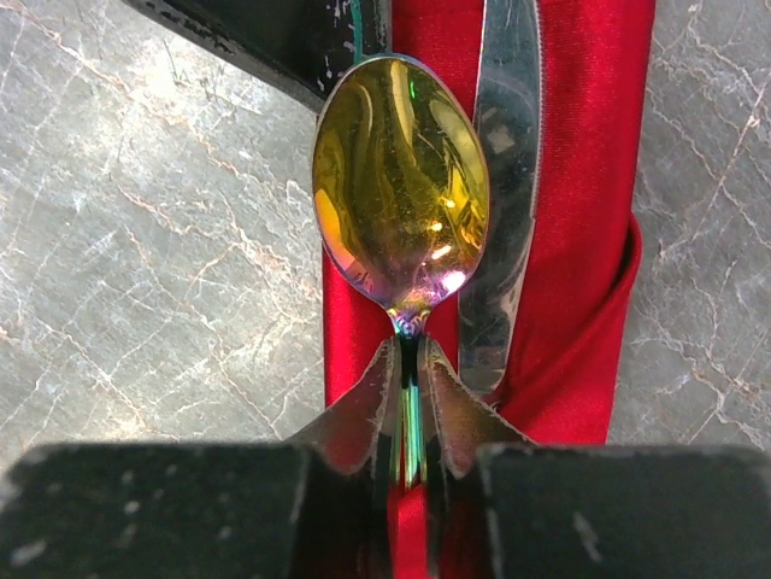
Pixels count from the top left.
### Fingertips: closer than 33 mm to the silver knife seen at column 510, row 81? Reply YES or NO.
NO.

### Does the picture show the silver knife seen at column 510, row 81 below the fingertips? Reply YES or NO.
NO.

